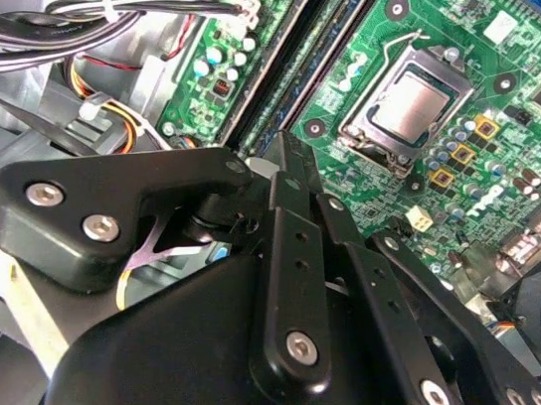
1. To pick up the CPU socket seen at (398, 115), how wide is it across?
About 6.6 cm.
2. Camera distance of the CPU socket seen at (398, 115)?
About 21.8 cm.
